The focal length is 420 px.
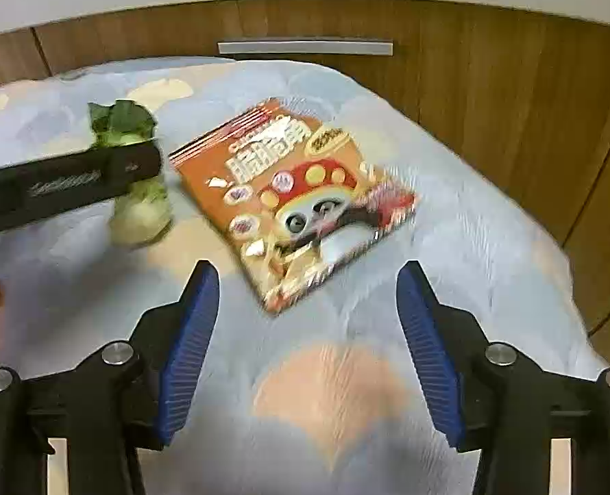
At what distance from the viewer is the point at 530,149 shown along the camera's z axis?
34.7cm

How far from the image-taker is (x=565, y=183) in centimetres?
36.9

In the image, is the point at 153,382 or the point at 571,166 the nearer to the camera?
the point at 153,382

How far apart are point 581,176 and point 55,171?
435 millimetres

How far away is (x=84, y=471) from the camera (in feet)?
0.180

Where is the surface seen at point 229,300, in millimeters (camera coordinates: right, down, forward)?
(-33, 24, 185)

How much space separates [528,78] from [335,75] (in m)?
0.164

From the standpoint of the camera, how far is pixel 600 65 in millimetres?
261

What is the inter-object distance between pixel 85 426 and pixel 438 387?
0.073 meters

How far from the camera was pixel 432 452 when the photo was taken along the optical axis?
139mm

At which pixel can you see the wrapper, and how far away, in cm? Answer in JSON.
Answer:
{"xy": [295, 199], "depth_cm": 20.1}

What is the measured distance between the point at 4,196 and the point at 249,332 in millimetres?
110

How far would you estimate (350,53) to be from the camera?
0.986ft

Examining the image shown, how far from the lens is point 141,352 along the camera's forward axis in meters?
0.086

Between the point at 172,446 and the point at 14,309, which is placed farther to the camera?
the point at 14,309

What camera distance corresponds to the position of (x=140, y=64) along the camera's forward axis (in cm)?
31.9

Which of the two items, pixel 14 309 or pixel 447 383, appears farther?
pixel 14 309

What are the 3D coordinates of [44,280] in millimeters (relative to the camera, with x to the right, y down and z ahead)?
(-140, 24, 198)
